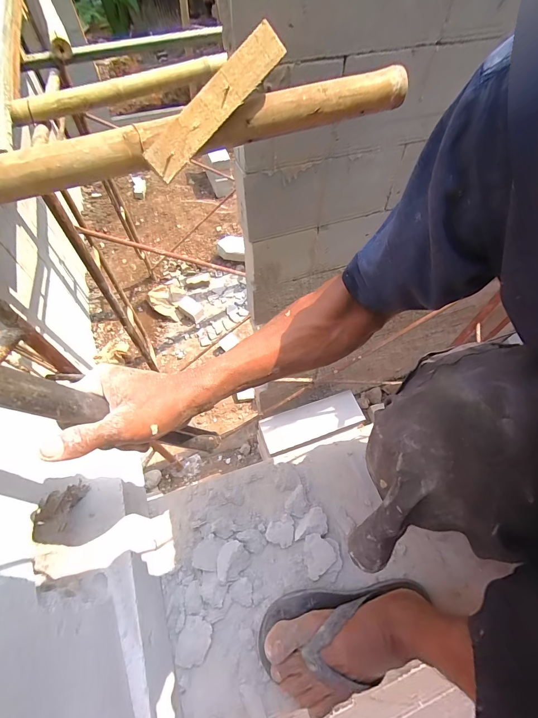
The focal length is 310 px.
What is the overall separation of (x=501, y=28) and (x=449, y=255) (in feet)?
2.969

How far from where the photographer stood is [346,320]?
0.327m

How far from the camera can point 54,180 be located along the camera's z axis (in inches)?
21.32

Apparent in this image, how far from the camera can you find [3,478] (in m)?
0.288

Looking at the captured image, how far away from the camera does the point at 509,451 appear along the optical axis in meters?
0.185

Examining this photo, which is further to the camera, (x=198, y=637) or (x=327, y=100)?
(x=327, y=100)

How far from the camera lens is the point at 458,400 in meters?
0.205

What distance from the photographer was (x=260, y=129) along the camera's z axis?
58.3 centimetres

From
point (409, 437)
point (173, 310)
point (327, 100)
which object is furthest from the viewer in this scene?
point (173, 310)

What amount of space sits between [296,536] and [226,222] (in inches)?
100.89

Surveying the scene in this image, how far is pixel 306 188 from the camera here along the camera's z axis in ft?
2.670

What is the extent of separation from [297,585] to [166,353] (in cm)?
199.1

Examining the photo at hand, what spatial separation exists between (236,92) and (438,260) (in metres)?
0.490

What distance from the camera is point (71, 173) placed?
537mm

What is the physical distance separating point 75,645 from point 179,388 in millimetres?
256

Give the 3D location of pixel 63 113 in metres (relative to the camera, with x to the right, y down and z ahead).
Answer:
(-0.731, -0.876, 1.121)

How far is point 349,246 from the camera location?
1.028 meters

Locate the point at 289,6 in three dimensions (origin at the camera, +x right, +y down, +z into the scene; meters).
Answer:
(0.037, -0.623, 0.557)

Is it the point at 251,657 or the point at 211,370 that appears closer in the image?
the point at 211,370

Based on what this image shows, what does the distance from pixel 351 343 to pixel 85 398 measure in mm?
256

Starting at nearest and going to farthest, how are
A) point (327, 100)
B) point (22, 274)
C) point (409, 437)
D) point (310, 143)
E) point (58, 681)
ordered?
point (409, 437) < point (58, 681) < point (327, 100) < point (310, 143) < point (22, 274)

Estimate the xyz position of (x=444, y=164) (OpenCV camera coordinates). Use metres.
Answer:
(0.113, -0.125, 0.202)

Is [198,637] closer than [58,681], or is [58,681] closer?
[58,681]
